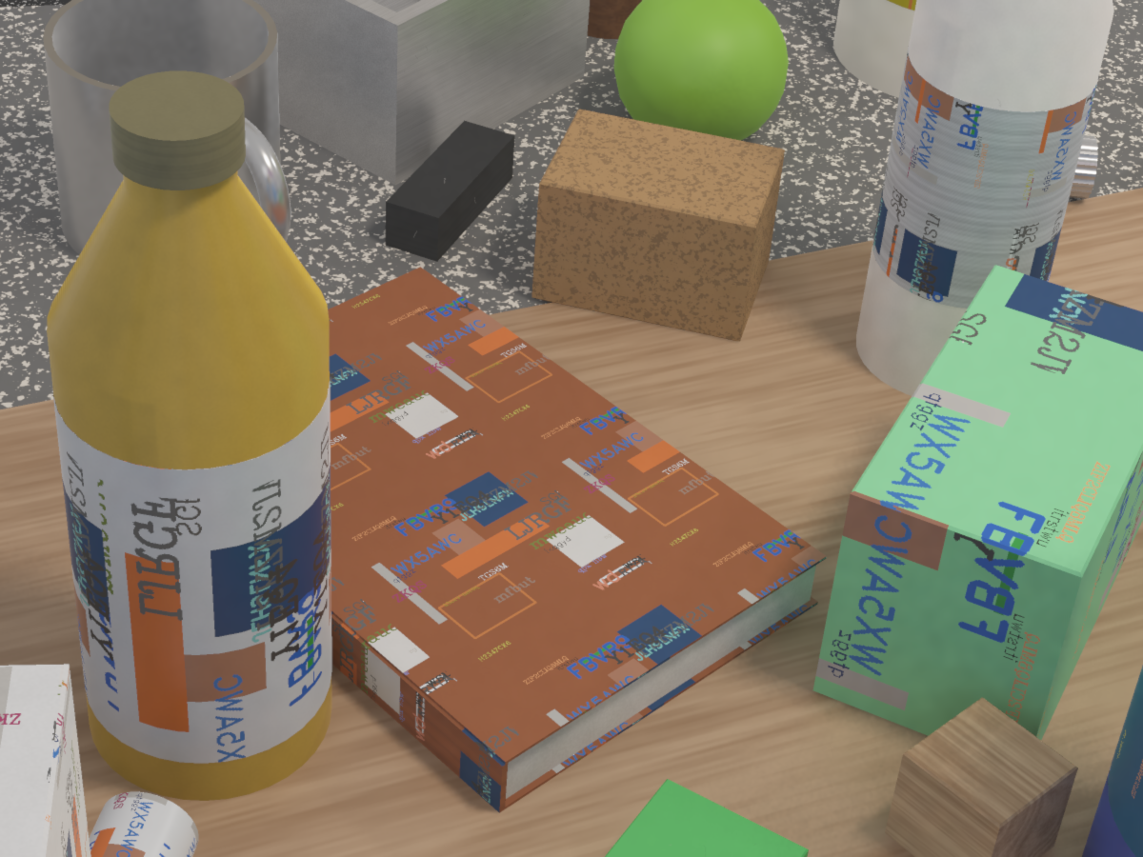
* **the block @ [449, 190] z-depth:** 32 inches
* **the block @ [449, 190] breadth:** 1 inch
* **the cube @ [980, 789] distance from viewpoint:** 23 inches
